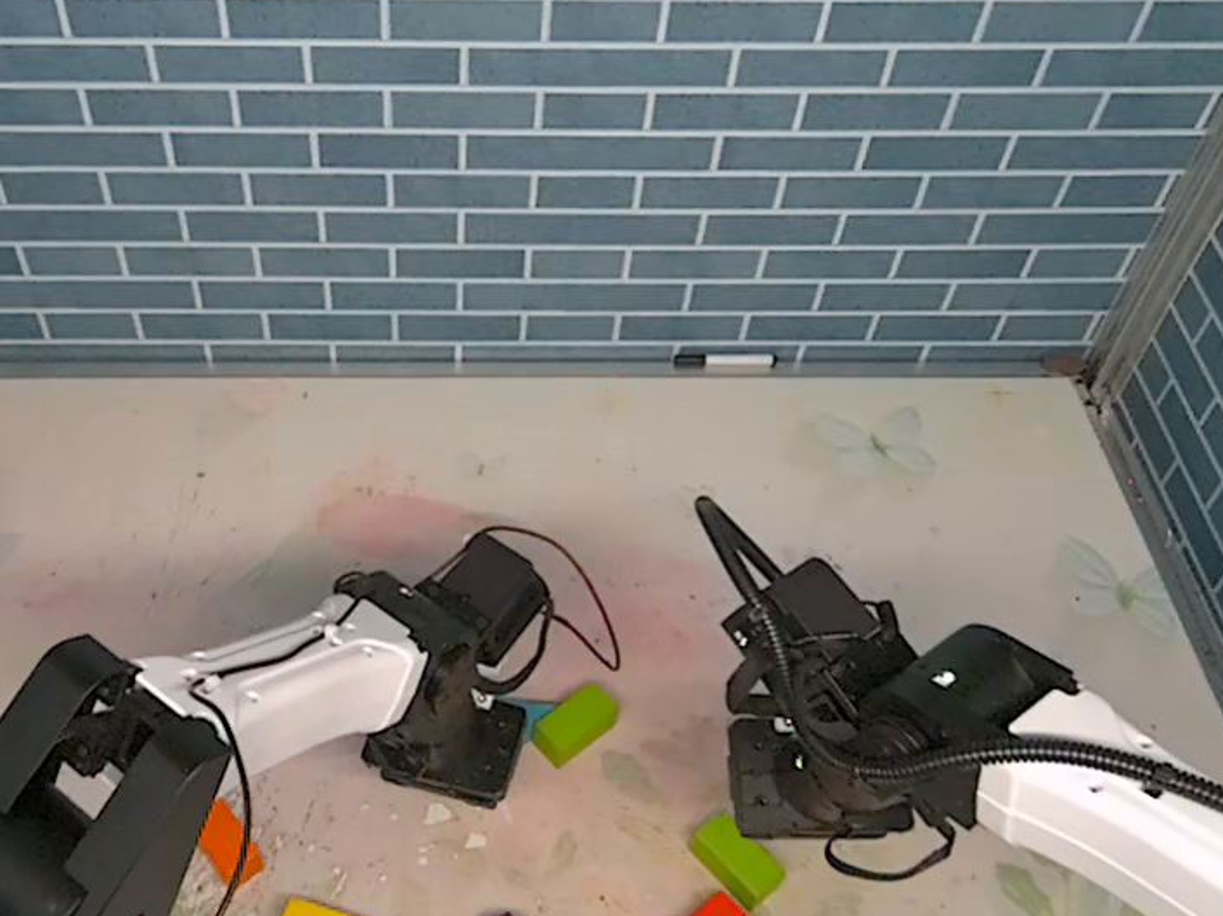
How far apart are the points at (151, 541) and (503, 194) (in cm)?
43.2
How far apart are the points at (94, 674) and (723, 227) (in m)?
0.78
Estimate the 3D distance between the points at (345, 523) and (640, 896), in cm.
40.5
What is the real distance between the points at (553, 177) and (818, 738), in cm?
62.7
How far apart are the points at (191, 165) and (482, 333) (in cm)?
32.1
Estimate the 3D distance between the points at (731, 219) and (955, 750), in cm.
67.5
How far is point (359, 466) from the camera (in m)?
1.16
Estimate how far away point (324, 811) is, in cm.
94.6
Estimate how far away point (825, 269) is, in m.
1.18
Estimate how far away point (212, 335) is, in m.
1.24
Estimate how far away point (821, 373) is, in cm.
128.9
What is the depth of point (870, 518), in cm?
114.3
